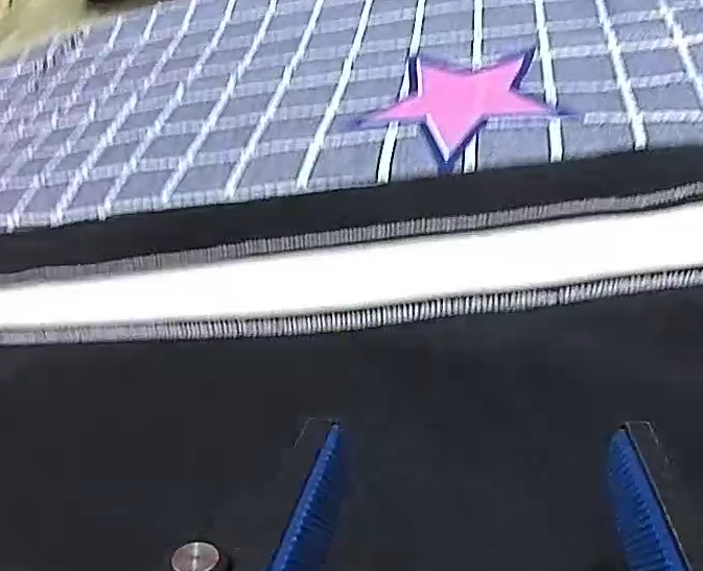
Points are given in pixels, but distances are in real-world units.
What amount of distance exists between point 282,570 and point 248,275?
0.185 m

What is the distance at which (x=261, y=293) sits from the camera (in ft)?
0.818

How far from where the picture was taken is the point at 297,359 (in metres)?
0.226

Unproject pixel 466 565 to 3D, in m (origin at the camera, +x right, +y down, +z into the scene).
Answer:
(0.029, 0.076, 0.161)

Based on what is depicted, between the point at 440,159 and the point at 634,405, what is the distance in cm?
16.9

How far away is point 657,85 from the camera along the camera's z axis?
12.36 inches

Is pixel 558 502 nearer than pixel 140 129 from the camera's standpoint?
Yes

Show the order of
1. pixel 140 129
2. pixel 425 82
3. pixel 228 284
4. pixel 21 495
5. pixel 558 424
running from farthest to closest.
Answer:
pixel 140 129 → pixel 425 82 → pixel 228 284 → pixel 21 495 → pixel 558 424

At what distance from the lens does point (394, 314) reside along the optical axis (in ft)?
0.749

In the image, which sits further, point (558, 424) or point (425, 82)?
point (425, 82)

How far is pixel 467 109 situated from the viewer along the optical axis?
337mm

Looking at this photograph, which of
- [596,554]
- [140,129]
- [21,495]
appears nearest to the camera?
[596,554]

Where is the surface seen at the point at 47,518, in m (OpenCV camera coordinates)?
(-0.110, 0.080, 0.199)

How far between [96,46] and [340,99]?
1.032 feet

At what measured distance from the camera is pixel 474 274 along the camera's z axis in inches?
9.20

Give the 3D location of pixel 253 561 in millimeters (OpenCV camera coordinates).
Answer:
(-15, 37, 82)

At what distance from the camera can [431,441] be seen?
0.191m

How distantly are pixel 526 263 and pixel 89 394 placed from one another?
177 millimetres

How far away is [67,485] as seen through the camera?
0.209 m

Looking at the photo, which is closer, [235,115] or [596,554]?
[596,554]

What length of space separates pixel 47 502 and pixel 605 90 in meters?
0.331

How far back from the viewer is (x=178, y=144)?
39.1cm
